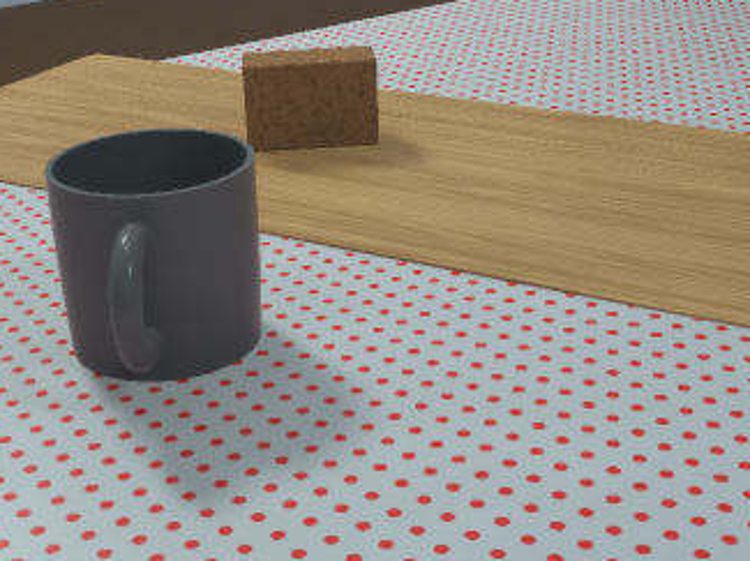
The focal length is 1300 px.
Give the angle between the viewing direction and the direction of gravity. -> 66°
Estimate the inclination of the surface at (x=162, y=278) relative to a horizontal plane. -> 89°
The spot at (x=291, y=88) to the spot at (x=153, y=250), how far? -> 10 inches
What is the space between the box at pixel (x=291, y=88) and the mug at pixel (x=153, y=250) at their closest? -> 7 inches
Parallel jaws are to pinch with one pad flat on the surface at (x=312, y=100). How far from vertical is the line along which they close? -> 90°
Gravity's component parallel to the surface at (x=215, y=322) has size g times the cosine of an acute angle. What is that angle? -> 3°
